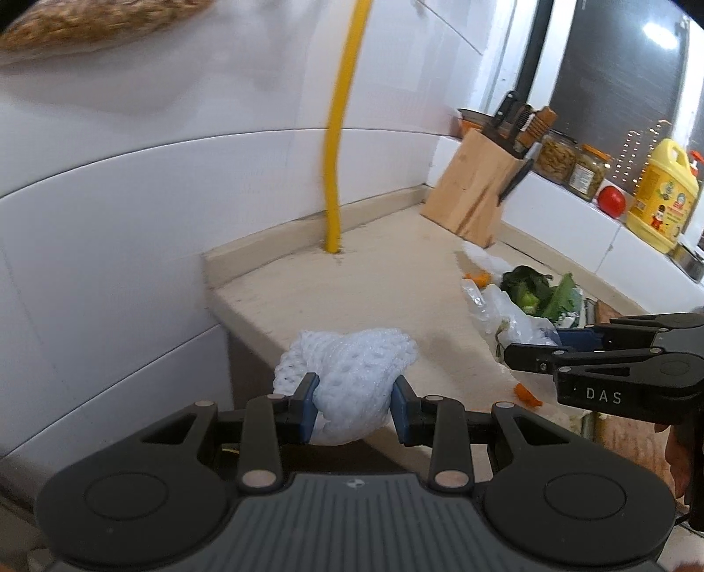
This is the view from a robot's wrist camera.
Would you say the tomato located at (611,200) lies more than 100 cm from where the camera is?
no

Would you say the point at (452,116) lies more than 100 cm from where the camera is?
no

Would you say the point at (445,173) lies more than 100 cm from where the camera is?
no

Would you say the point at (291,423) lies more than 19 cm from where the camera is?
no

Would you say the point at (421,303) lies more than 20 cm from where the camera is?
yes

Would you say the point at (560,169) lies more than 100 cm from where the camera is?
no

